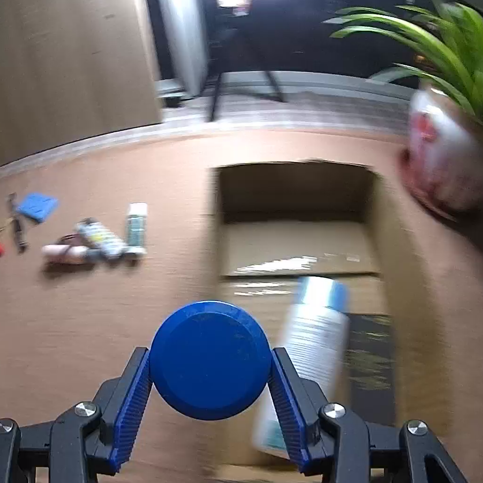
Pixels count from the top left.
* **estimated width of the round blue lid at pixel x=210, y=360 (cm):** 5
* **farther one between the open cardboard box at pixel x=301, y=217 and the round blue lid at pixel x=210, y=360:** open cardboard box
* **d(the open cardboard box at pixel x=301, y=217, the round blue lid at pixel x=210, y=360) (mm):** 233
